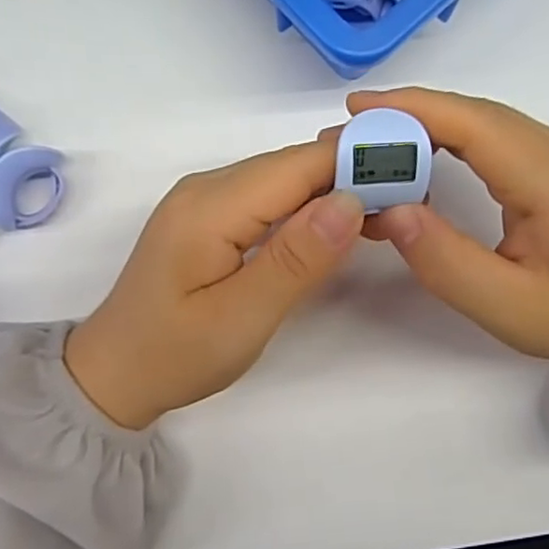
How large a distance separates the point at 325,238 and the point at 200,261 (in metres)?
0.040

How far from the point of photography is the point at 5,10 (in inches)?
12.72

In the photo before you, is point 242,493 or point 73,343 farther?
point 242,493

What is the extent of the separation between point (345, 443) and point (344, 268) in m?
0.079

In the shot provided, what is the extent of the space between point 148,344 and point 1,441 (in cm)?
5.7

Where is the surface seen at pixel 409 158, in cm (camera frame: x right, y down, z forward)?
(4.3, -3.7, 19.4)

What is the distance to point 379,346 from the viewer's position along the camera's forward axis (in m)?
0.292

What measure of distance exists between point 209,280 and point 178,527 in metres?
0.134

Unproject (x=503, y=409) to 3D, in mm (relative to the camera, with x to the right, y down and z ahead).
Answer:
(105, 61, 284)

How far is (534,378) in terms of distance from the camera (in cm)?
28.3

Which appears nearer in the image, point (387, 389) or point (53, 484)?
point (53, 484)

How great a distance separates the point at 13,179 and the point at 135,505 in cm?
14.1

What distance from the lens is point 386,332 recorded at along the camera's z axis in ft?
0.955

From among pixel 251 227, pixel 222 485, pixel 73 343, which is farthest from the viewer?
pixel 222 485

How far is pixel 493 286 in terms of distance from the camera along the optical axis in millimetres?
196

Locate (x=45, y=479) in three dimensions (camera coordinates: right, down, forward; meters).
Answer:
(-0.073, 0.065, 0.209)

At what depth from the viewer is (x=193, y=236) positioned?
0.197 meters

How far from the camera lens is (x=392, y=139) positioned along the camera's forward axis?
19.0 centimetres

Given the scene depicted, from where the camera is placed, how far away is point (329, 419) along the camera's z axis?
291mm

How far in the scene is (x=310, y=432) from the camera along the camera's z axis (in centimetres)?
29.0

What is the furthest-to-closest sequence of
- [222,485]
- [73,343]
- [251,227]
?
[222,485] > [73,343] > [251,227]

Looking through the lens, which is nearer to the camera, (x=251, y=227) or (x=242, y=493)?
(x=251, y=227)

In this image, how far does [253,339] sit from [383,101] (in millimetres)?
86
